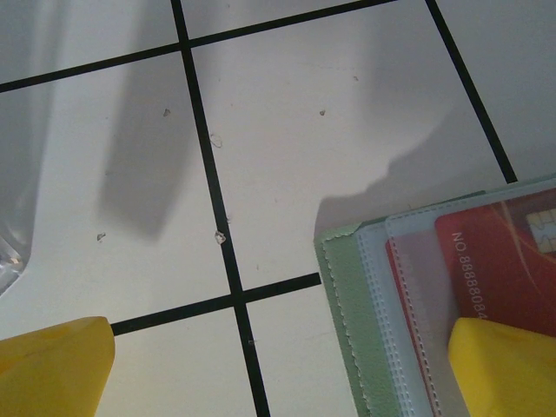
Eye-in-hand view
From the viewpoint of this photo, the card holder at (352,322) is 0.104 meters away.
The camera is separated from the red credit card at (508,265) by 0.098 meters.
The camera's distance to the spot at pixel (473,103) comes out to 0.125 meters.
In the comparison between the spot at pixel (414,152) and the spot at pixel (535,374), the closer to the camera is the spot at pixel (535,374).
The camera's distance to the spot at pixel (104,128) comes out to 0.128 meters.
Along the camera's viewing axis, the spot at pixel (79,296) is 0.112 meters out.
